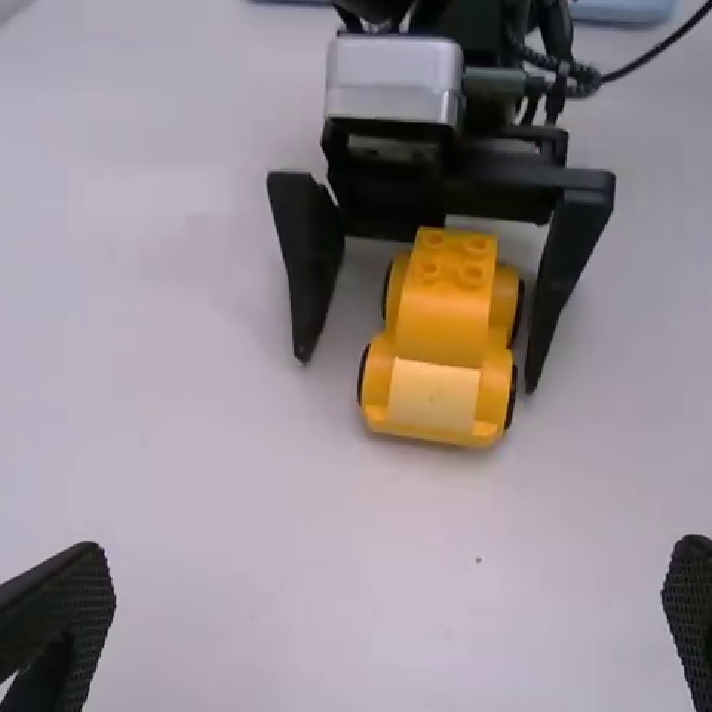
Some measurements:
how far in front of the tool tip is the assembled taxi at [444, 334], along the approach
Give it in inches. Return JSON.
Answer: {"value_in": 4.7}
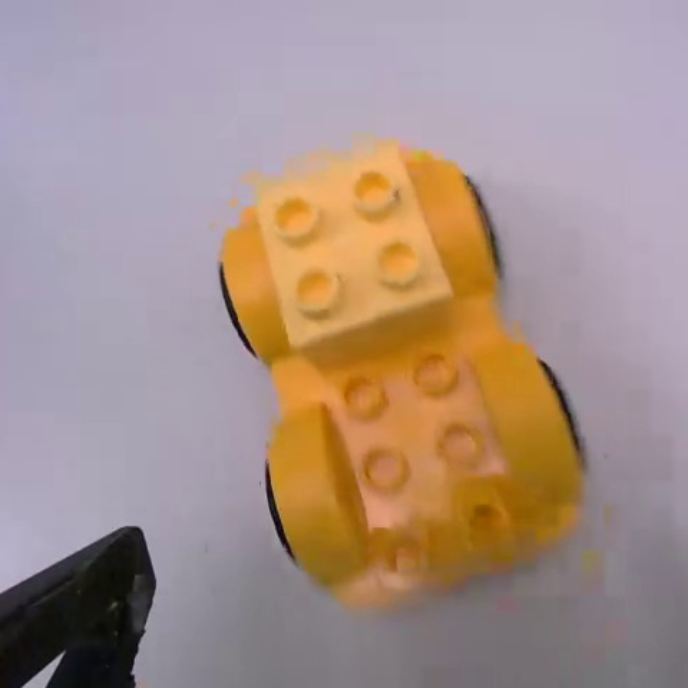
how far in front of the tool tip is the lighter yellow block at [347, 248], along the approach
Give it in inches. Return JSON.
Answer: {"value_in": 1.3}
